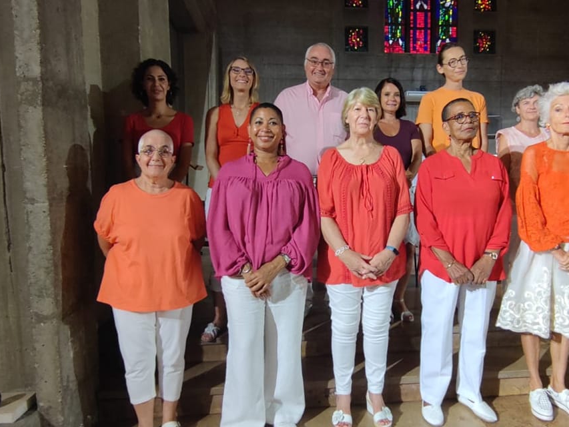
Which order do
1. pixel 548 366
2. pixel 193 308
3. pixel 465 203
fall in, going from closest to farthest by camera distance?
pixel 465 203 < pixel 548 366 < pixel 193 308

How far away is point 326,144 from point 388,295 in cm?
105

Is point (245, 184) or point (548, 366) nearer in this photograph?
point (245, 184)

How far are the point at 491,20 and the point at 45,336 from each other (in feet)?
53.3

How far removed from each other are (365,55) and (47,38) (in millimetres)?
13394

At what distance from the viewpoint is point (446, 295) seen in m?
2.38

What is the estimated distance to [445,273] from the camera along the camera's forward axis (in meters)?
2.35

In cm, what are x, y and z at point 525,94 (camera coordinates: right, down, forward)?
(168, -83, 299)

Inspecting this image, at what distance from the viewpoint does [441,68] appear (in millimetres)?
3163

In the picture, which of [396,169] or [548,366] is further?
[548,366]

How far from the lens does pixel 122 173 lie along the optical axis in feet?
10.5

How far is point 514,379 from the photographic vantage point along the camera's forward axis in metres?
2.80

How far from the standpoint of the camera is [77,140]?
2.66m

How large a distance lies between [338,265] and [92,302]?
5.05ft

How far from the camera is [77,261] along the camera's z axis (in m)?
2.66

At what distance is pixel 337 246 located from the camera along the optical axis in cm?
233

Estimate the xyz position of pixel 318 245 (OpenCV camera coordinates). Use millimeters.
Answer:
(196, 180, 2518)

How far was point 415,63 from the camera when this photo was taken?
1449 cm

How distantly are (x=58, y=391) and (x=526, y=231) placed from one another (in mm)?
2682

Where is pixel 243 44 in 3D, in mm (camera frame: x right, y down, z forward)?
(-1231, -5297, 14363)

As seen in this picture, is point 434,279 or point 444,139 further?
point 444,139

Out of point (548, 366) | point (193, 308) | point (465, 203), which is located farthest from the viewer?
point (193, 308)

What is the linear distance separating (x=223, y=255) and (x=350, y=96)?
1.06 meters
